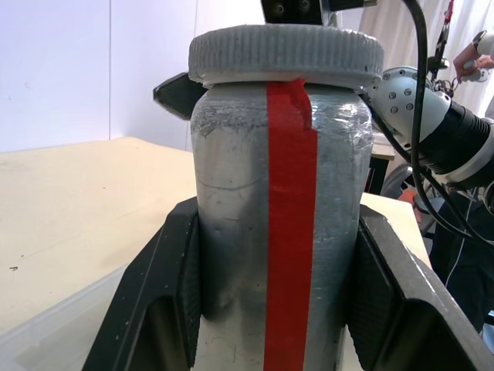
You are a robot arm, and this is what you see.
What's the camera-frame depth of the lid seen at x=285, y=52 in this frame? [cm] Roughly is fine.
6 centimetres.
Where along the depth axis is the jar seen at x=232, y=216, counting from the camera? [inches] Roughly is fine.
3 inches.
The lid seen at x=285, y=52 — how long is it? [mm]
45 millimetres.
